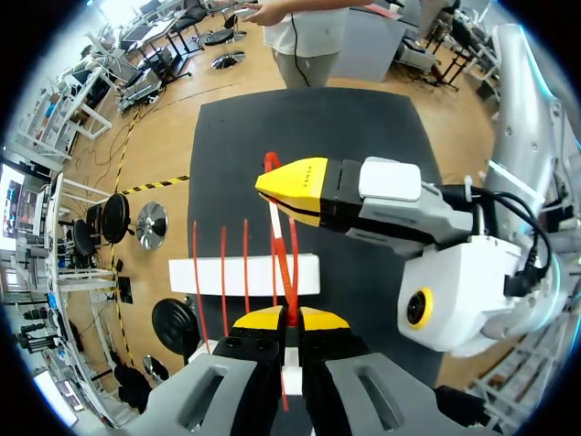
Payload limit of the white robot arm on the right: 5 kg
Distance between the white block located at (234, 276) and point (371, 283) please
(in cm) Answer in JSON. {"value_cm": 29.3}
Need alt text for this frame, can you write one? Fisheye wrist view of two yellow-tipped robot grippers working with red strips over a dark table in a cluttered lab.
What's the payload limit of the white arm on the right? Its payload limit is 5 kg.
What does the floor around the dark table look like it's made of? It looks like a smooth tan sheet material, possibly vinyl or linoleum.
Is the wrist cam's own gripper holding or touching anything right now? Yes, its yellow-tipped fingers are closed on a red strip.
